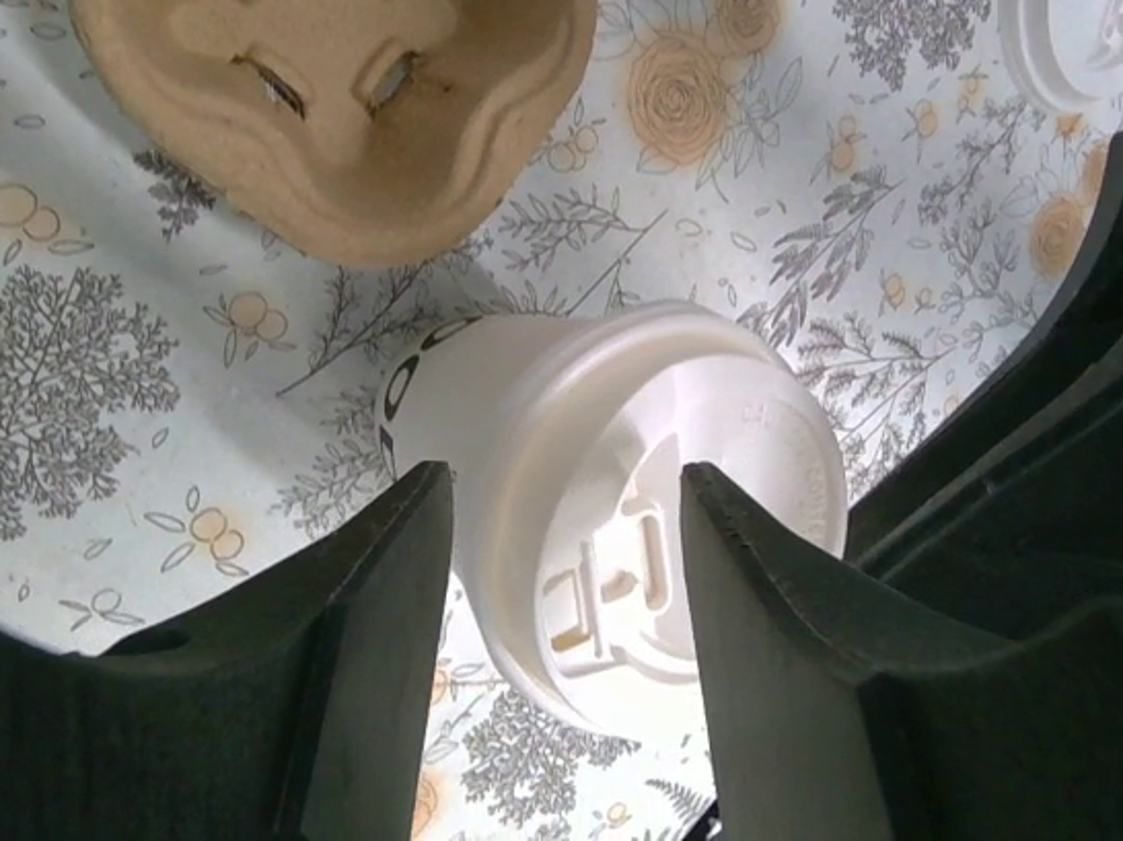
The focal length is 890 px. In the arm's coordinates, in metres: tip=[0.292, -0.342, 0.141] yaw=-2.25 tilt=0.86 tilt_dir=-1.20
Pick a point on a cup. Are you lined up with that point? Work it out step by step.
Cup: pixel (568, 408)
Where the gripper would land if lowered vertically: (561, 464)
Gap right in the picture ≈ 0.004 m
Gap up in the picture ≈ 0.009 m
Picture right, in the arm's axes = (cos(yaw), sin(yaw)) = (cos(-2.25), sin(-2.25)) = (-0.628, -0.778)
Picture up, in the arm's axes = (-sin(yaw), cos(yaw)) = (0.778, -0.628)
Move = gap right × picture right + gap up × picture up = 0.004 × (-0.628, -0.778) + 0.009 × (0.778, -0.628) = (0.004, -0.009) m
Goal = tip + move = (0.292, -0.342) + (0.004, -0.009) = (0.296, -0.351) m
Length of the move = √(0.004² + (-0.009)²) = 0.010 m
Lined up (within 0.02 m)? 0.010 < 0.02, so yes
